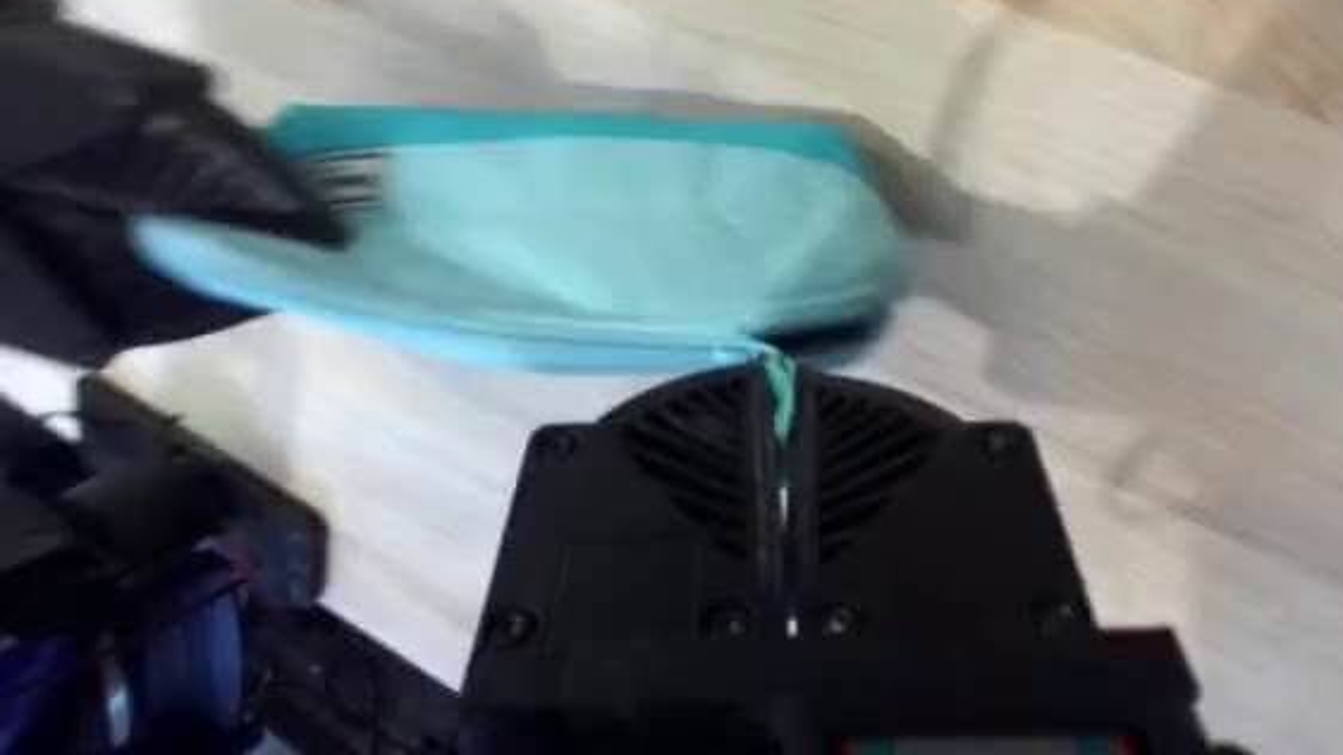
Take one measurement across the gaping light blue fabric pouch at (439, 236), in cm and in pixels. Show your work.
Actual size ≈ 20.8 cm
Opposite edges: (137, 226), (899, 252)
Size in the image = sqrt((899 - 137)^2 + (252 - 226)^2) = 762 px
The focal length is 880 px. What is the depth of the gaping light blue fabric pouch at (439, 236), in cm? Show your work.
Distance = focal length * actual size / size in the image = 880 * 20.8 / 762 = 24.0 cm
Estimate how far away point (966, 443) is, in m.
0.143
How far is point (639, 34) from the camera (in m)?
0.334
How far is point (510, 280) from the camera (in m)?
0.240
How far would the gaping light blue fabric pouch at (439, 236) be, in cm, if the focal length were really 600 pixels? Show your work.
Distance = focal length * actual size / size in the image = 600 * 20.8 / 762 = 16.4 cm
